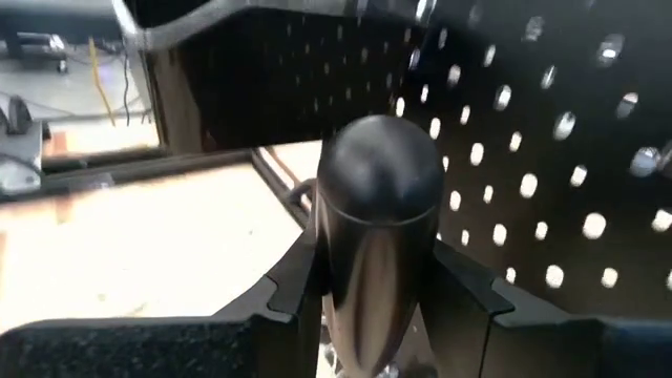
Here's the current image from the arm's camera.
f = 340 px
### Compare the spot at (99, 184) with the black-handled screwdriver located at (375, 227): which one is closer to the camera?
It's the black-handled screwdriver located at (375, 227).

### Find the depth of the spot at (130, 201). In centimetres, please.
I'd say 46.3 cm.

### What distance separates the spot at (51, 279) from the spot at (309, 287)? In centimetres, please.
Just about 40.8 cm.

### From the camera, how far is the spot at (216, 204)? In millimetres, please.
Depth: 486 mm.

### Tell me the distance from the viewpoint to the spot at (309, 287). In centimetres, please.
The depth is 7.1 cm.

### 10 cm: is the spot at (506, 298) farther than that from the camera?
No.

